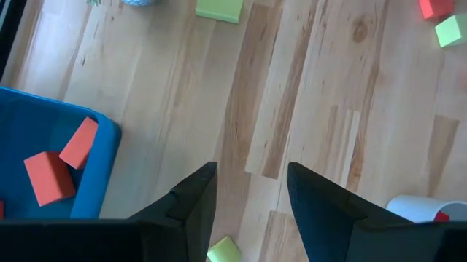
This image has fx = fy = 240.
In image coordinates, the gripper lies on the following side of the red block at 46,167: right.
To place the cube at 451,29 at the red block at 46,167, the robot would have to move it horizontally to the left in the image.
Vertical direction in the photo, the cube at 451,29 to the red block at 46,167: down.
